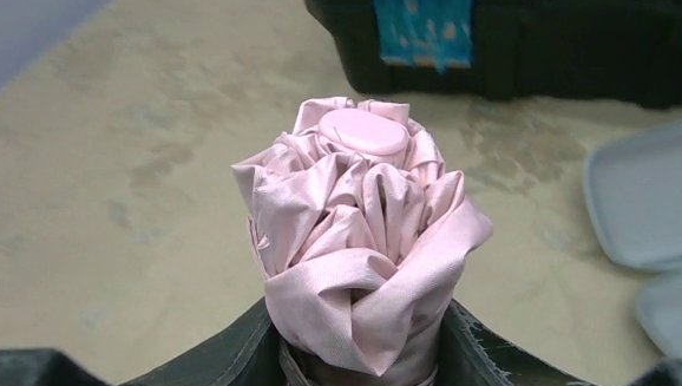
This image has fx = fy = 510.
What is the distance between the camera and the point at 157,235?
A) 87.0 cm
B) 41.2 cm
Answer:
B
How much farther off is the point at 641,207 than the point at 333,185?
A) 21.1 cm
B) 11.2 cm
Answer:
A
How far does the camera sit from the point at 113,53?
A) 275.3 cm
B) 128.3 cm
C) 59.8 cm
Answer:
C
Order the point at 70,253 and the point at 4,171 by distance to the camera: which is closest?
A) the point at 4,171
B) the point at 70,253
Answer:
B
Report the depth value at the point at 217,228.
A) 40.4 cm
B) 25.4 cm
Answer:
A
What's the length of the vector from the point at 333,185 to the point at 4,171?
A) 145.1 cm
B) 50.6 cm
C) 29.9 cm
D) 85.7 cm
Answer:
B
